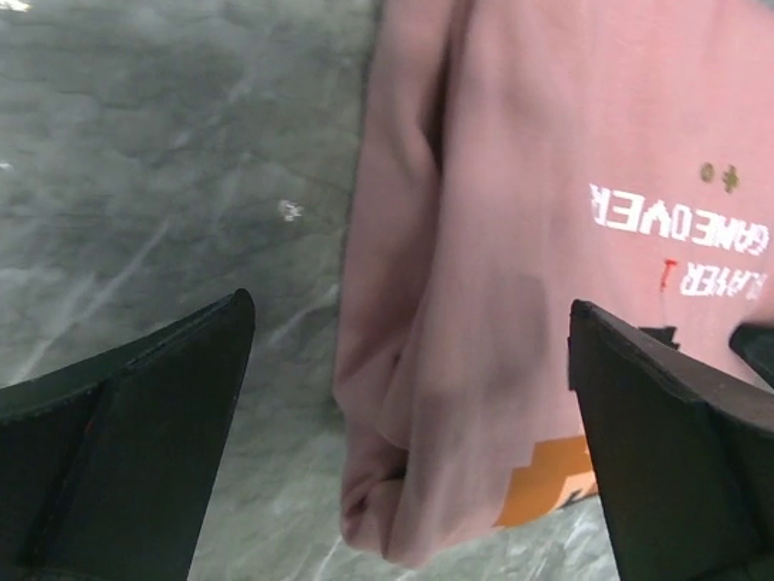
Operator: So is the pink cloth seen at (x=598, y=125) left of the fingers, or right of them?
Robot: right
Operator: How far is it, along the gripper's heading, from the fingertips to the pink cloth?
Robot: 2 inches
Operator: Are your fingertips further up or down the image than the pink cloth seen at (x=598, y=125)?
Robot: down
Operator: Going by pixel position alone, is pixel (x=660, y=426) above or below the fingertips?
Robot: below
